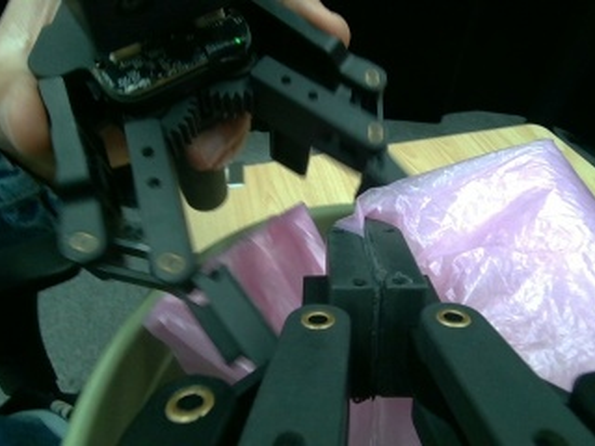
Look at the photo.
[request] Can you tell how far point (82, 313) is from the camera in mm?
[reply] 1179
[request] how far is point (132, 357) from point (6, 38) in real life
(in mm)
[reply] 120
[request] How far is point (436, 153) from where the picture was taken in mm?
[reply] 586
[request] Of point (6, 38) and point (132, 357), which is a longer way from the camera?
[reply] point (132, 357)
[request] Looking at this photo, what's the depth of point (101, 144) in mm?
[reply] 130
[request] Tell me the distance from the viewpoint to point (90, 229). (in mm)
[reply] 111
